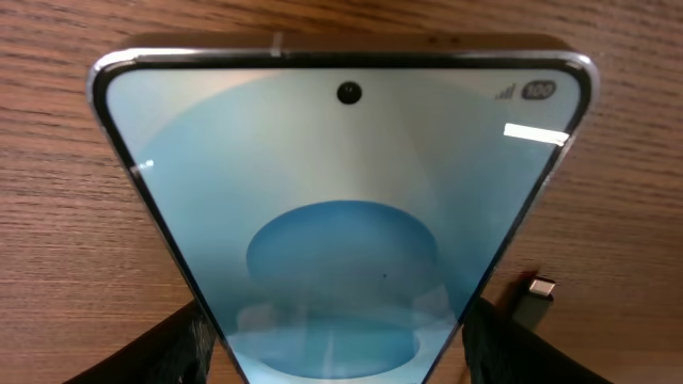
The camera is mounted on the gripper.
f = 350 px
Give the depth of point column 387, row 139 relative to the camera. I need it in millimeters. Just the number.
59
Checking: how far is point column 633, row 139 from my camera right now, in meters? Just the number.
0.102
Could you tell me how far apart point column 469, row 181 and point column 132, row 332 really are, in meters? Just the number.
0.123
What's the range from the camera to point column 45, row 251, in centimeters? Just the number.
9.8
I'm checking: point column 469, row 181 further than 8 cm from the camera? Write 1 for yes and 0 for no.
0
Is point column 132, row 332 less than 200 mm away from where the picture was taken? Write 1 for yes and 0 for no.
1
